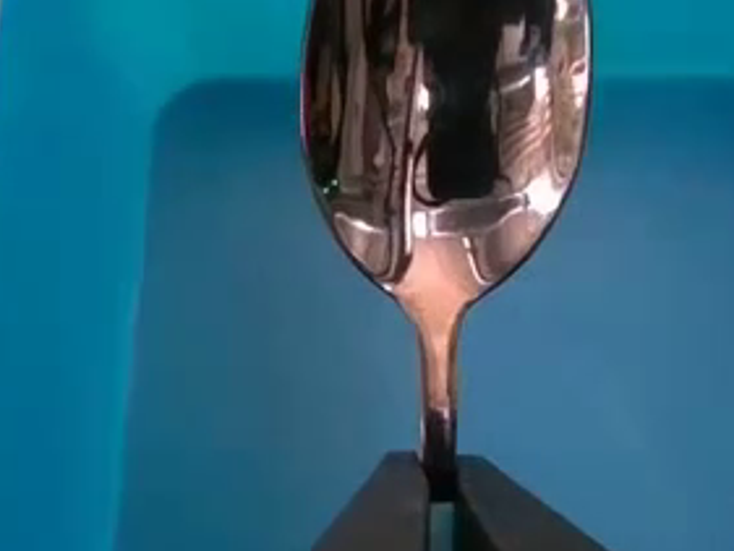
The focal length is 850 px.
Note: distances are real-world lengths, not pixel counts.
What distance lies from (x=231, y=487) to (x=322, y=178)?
10.7 cm

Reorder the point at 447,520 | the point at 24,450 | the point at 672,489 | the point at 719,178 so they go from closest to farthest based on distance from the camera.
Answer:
the point at 447,520
the point at 24,450
the point at 672,489
the point at 719,178

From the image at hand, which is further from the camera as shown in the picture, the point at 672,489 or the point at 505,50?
the point at 672,489

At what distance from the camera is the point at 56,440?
0.17 m

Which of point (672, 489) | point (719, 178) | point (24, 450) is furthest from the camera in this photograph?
point (719, 178)

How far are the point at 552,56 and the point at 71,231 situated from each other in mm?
116

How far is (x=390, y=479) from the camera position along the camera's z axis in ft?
0.31

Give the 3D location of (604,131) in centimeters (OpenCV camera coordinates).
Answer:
(5.8, -3.5, 21.1)

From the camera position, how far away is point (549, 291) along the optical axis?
7.86 inches

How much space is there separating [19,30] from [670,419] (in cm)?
15.8

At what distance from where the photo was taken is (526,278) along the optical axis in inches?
7.92

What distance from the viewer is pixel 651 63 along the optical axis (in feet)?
0.69

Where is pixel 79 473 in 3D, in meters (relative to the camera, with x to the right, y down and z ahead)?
(-0.060, 0.042, 0.174)

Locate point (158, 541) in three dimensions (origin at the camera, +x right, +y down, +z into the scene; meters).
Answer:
(-0.046, 0.059, 0.183)

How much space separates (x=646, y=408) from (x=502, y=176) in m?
0.11

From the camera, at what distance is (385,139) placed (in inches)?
3.91

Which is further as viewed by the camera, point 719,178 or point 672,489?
point 719,178

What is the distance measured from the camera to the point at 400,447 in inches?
7.47

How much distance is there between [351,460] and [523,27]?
117 millimetres

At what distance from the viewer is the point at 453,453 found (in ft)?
0.33

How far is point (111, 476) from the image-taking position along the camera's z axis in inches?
7.31
